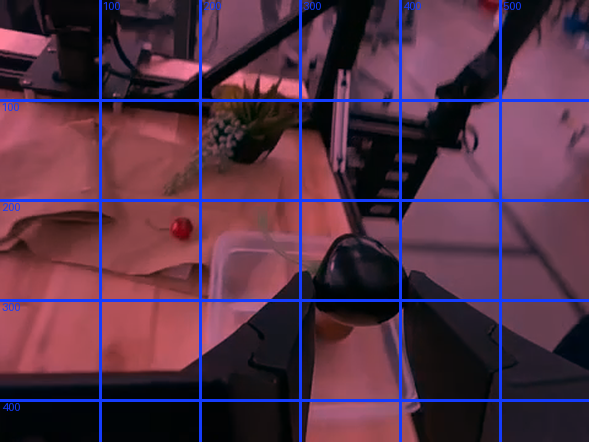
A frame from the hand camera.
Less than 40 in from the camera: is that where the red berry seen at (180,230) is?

Yes.

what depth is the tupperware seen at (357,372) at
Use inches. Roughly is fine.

15 in.

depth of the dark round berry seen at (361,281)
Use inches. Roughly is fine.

4 in.

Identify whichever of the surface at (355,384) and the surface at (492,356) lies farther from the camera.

The surface at (355,384).

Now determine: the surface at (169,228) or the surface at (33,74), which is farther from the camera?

The surface at (33,74).

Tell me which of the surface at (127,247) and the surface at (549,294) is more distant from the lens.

The surface at (549,294).

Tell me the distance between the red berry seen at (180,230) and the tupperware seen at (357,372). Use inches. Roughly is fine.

9 in.

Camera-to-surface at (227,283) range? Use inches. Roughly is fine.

16 in.

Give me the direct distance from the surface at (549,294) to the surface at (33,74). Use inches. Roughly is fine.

82 in.

